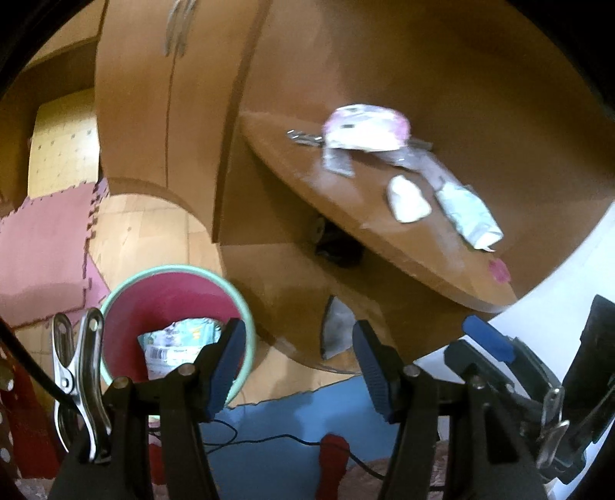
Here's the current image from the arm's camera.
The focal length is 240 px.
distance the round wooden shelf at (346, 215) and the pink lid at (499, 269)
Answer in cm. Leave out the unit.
27.6
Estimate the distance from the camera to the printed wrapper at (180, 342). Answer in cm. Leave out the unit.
40.3
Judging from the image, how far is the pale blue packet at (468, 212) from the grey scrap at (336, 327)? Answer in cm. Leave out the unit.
36.2
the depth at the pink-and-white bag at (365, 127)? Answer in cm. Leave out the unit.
25.5
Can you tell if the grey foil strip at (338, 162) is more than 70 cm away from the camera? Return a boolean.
False
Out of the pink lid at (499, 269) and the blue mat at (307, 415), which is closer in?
pink lid
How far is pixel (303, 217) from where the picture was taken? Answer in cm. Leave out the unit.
56.7
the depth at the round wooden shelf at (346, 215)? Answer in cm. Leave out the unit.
22.5
